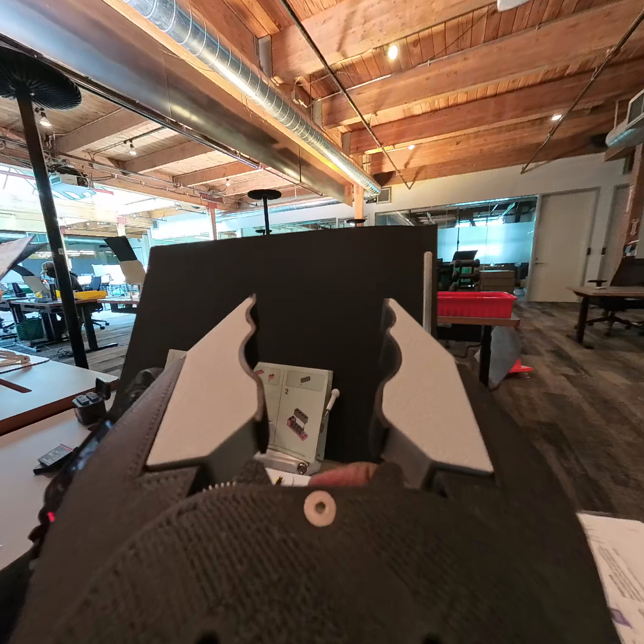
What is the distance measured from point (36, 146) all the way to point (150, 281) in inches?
58.59

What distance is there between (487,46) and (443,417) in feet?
15.417

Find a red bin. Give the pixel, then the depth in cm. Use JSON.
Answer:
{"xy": [475, 304], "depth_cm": 137.7}

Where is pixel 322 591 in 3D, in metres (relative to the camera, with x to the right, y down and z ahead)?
(0.000, 0.041, 0.041)

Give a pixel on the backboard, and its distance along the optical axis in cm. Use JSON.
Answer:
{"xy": [296, 278], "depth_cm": 36.4}

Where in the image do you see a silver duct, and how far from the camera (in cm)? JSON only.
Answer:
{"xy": [278, 101], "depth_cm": 276.7}

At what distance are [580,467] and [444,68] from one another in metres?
4.241

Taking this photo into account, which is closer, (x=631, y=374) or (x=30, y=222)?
(x=631, y=374)

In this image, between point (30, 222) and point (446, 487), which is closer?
point (446, 487)

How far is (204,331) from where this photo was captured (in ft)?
1.293

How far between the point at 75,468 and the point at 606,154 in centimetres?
789.6

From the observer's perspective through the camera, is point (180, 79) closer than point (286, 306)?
No

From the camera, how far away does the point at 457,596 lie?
0.040m

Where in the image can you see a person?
(52, 275)

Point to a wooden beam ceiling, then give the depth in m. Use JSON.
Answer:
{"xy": [453, 87], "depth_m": 3.276}

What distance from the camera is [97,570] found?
0.045 meters

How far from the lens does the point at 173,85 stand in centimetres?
249.7

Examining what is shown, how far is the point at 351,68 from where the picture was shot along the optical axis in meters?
3.402

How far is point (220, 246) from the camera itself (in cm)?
41.1

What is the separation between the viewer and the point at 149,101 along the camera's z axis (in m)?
2.447

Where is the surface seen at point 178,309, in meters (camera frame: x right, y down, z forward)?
(-0.223, -0.020, 0.419)

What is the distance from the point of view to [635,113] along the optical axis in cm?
333.0
